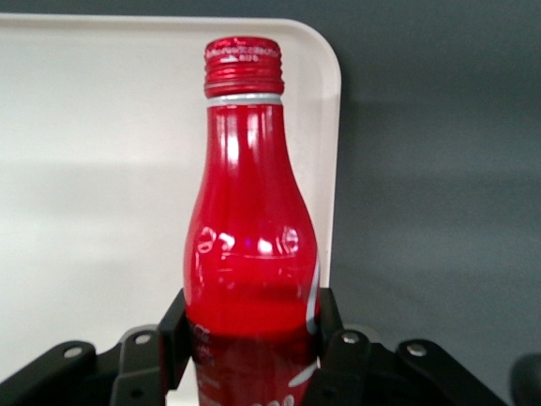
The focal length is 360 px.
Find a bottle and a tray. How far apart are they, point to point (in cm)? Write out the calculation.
Bottle: at (252, 269), depth: about 11.4 cm
Tray: at (87, 105), depth: about 22.5 cm
Gap across the image: about 13.4 cm
Depth gap = 22.5 - 11.4 = 11.1 cm
Total distance = sqrt(gap across the image^2 + depth gap^2) = sqrt(13.4^2 + 11.1^2) = 17.4 cm
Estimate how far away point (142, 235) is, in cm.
23.2
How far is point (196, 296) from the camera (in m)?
0.12
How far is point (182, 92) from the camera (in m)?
0.22
